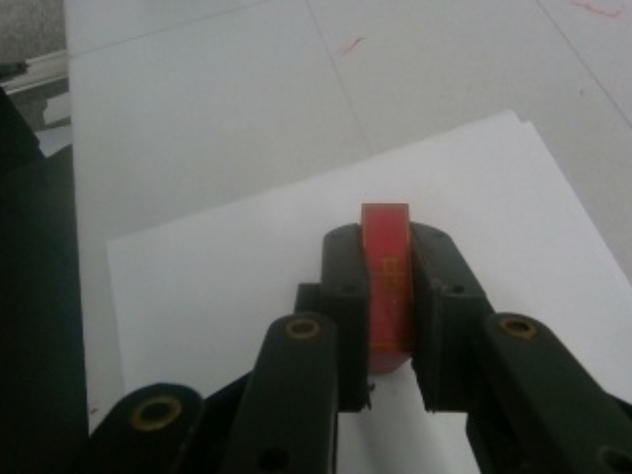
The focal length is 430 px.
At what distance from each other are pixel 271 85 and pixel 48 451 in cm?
14.3

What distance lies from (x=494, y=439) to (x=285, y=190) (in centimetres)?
10.7

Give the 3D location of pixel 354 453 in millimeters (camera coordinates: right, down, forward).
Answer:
(11, 59, 116)

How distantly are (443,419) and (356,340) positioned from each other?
0.187 feet

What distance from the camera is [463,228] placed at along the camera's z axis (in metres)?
0.137

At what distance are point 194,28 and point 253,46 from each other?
3.0cm

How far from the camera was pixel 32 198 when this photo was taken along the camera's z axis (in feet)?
0.786

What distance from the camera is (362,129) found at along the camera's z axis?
16.0cm

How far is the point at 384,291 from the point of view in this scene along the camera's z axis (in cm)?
9.0

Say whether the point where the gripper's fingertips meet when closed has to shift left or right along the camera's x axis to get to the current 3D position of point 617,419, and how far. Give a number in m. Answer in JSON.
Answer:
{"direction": "right", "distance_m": 0.019}

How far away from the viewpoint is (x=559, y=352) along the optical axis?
0.203 feet

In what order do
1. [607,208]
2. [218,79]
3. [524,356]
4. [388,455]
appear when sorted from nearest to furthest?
[524,356]
[388,455]
[607,208]
[218,79]

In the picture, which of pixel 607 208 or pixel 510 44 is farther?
pixel 510 44

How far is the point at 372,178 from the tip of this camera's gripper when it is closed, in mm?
47

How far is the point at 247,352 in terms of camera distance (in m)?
0.131

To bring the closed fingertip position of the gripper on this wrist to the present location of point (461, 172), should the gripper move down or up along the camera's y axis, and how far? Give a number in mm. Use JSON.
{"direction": "up", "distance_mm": 29}

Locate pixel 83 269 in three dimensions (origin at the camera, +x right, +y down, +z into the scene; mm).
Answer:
(-78, 11, 150)

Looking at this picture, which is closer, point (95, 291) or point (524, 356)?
point (524, 356)

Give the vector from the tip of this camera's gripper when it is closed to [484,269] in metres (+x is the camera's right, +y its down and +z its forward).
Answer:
(0.036, 0.004, 0.019)

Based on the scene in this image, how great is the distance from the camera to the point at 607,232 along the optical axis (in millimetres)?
131

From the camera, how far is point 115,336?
5.47 inches

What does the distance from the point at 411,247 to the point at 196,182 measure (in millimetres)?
94

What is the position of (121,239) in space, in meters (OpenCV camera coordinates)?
(-0.066, 0.001, 0.151)

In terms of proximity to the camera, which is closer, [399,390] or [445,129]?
[399,390]

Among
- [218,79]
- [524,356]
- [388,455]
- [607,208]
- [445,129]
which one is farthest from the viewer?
[218,79]

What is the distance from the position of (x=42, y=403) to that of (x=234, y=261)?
0.229 ft

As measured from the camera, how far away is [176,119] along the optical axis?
17.2 cm
